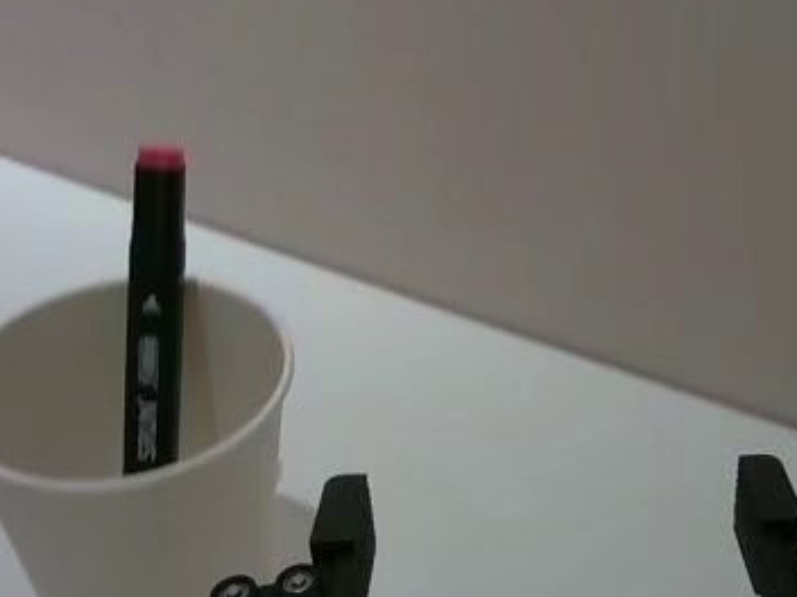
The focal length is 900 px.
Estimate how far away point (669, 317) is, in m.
0.42
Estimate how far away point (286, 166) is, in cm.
46.9
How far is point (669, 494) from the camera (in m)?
0.39
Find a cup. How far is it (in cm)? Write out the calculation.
Location: (123, 555)
Edge pixels: (13, 551), (278, 408)
Size in the image = √((278 − 13)² + (551 − 408)²) = 301 px
Real size ≈ 7.9 cm
Distance from the camera = focal length × real size / size in the image = 900 × 7.9 / 301 = 23.6 cm
